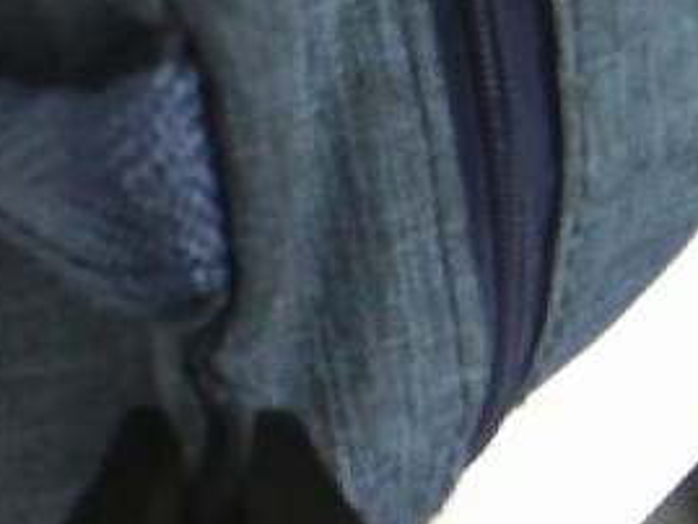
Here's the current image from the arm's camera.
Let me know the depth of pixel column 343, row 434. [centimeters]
12.4 centimeters

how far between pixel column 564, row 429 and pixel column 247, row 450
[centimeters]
32.2 centimeters

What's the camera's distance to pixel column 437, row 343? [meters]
0.129 meters

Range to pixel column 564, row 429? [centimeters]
42.0 centimeters

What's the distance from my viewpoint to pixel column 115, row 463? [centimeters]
10.5 centimeters

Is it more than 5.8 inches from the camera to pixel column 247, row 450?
No

